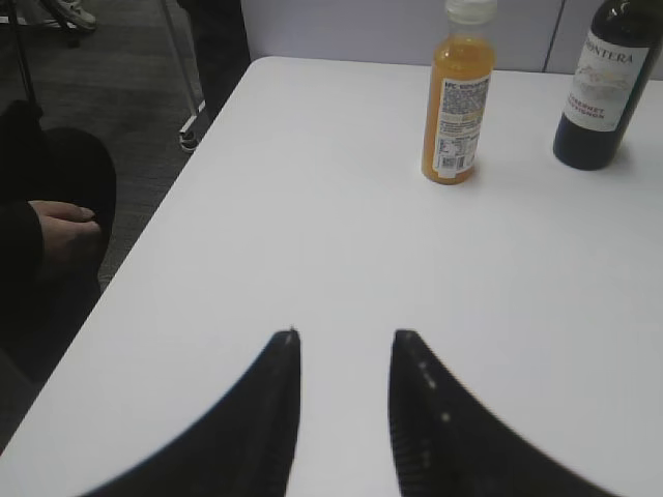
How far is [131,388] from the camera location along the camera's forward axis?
0.371 m

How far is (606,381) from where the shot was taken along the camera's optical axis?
0.367m

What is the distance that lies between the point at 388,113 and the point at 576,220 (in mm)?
247

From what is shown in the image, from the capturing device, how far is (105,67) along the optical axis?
204.6 cm

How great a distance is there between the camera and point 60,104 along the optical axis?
187.1 cm

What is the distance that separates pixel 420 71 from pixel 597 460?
500 millimetres

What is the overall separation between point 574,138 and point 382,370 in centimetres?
30.5

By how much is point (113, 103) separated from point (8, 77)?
1.677 ft

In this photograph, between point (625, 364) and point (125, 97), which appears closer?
point (625, 364)

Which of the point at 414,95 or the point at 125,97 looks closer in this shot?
the point at 414,95

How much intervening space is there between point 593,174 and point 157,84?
179.5 centimetres

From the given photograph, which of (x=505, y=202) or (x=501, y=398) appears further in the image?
(x=505, y=202)

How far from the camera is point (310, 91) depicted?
647 millimetres

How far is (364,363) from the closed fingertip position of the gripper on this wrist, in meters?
0.270

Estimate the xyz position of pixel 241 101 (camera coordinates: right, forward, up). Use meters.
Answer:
(-0.115, 0.633, 0.164)

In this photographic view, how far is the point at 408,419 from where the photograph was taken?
0.095m

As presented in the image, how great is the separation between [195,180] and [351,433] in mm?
308

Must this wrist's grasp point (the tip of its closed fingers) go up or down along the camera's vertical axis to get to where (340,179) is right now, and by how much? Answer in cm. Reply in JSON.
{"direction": "up", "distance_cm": 8.9}

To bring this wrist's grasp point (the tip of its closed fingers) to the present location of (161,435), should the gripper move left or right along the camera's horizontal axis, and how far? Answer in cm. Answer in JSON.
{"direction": "left", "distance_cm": 12.0}

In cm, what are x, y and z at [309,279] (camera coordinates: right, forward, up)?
(-2.2, 43.7, -3.9)

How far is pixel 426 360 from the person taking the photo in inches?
3.95

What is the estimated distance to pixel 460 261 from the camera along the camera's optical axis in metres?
0.446

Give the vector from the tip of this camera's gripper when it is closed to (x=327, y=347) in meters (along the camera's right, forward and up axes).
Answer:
(-0.007, 0.272, -0.055)

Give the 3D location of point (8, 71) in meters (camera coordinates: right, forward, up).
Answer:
(-1.301, 2.045, 0.648)

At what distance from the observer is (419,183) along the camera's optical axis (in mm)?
519

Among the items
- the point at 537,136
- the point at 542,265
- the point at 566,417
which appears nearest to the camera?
the point at 566,417

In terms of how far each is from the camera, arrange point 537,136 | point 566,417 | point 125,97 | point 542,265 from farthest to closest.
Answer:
point 125,97 → point 537,136 → point 542,265 → point 566,417
